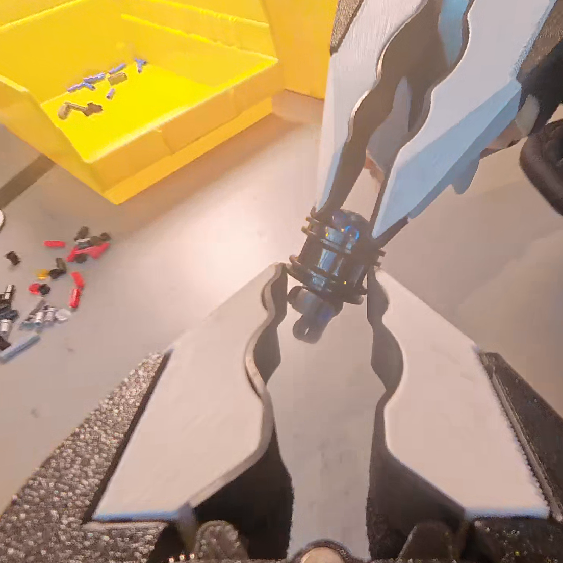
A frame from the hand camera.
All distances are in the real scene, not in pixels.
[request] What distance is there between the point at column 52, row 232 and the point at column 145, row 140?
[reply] 111 millimeters
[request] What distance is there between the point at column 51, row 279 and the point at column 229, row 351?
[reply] 283 millimeters
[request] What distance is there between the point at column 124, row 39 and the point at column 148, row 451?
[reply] 628 millimeters
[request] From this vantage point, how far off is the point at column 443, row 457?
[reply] 66 millimeters
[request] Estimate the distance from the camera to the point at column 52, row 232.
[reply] 374 millimeters
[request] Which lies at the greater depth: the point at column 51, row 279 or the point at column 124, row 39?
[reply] The point at column 124, row 39
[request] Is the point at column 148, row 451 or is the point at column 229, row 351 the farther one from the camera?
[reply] The point at column 229, row 351
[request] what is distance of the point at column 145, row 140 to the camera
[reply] 351 millimeters
